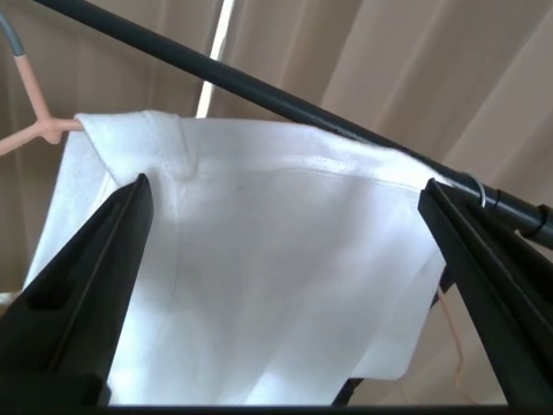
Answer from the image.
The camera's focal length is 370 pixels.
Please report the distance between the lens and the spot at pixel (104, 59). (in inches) 25.3
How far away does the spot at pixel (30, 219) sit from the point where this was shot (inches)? 38.6
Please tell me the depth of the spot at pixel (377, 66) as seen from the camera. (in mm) 523
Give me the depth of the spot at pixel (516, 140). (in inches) 20.6
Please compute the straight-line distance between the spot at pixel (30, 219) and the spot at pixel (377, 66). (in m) 0.965
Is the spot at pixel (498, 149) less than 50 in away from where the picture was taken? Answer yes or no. Yes
